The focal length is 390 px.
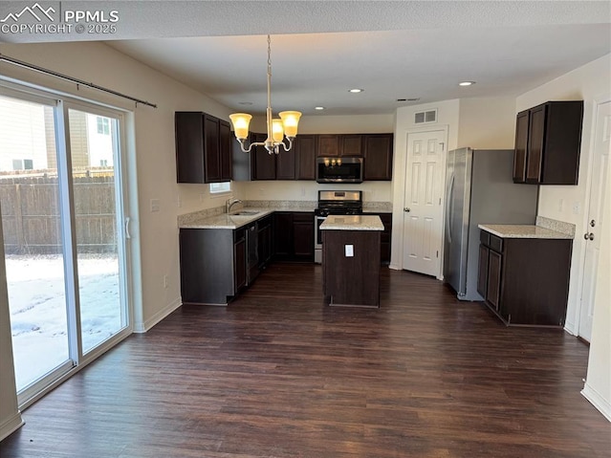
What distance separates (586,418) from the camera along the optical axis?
2395 millimetres

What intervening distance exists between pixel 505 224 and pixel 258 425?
11.7ft

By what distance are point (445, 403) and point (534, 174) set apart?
8.17ft

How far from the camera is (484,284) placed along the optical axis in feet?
14.5

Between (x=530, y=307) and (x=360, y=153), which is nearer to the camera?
(x=530, y=307)

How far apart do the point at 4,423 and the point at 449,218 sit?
15.7ft

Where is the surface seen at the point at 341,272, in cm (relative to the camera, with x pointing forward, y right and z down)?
(447, 41, 50)

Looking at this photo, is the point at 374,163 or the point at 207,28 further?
the point at 374,163

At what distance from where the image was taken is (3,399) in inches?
87.2

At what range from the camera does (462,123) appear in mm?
5304

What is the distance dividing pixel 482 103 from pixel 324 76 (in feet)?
8.04

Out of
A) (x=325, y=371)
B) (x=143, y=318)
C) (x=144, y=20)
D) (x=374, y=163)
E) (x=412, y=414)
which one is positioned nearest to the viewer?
(x=144, y=20)

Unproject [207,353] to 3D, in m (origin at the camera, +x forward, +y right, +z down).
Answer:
(3.31, -0.82, 1.04)

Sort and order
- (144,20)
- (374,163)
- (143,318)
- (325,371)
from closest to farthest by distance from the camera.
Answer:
(144,20) < (325,371) < (143,318) < (374,163)

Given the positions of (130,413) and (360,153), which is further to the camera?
(360,153)

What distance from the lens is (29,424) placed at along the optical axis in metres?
2.34

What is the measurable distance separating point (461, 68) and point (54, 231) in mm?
3743

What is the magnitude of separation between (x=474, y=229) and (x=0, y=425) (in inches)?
179

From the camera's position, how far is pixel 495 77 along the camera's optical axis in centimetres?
413

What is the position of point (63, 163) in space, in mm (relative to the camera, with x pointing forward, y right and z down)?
(2800, -1720, -469)

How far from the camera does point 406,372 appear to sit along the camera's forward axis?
2962mm

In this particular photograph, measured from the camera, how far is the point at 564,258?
378 cm

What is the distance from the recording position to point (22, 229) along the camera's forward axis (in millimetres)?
2521
